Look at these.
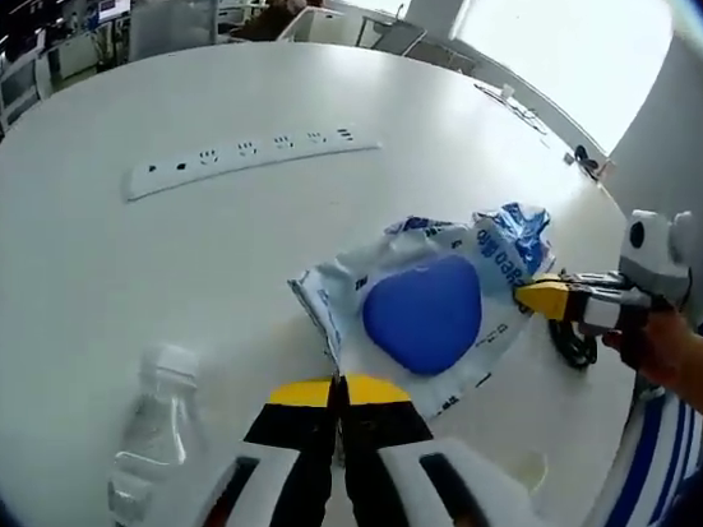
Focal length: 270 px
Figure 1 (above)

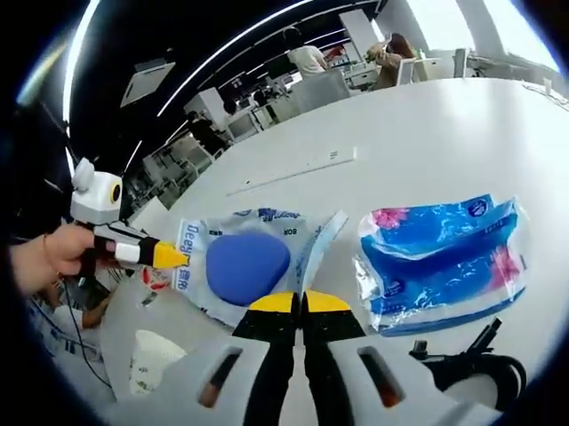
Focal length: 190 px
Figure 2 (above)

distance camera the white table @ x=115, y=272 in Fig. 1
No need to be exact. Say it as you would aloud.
fourteen centimetres
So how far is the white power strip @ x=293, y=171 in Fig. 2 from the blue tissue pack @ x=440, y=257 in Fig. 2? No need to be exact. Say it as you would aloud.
twenty-nine centimetres
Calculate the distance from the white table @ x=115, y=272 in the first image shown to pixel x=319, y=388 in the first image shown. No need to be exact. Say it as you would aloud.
eighteen centimetres
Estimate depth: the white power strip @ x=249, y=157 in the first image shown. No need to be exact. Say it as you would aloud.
twenty-five centimetres
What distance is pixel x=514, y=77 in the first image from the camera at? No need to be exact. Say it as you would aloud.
one hundred fifty-three centimetres
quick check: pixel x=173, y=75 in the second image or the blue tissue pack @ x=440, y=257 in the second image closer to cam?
the blue tissue pack @ x=440, y=257 in the second image
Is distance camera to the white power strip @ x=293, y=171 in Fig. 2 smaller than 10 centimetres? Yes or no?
no
